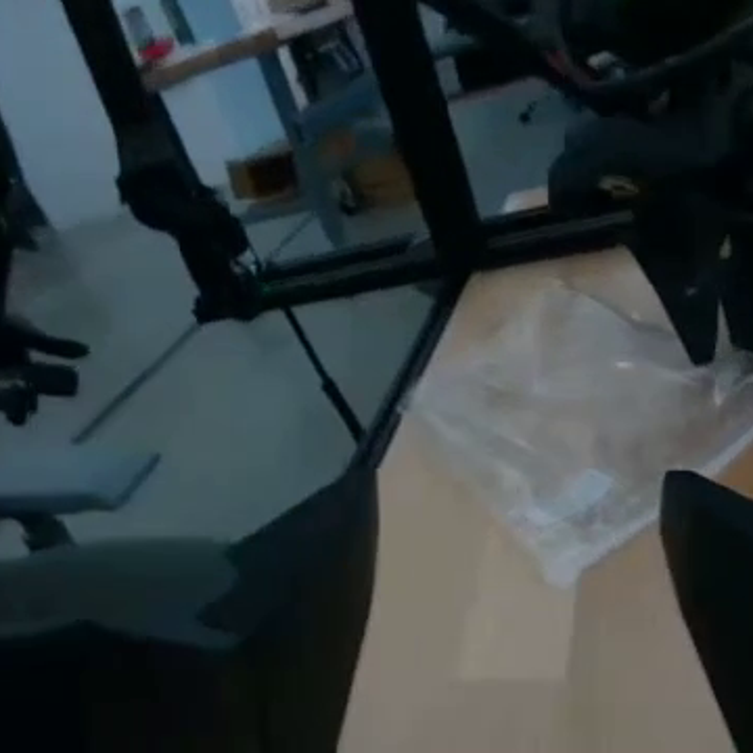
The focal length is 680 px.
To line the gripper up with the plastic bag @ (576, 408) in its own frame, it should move 5.5 cm right and 8.7 cm down.
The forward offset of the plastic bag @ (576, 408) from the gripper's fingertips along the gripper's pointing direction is 24.1 cm.
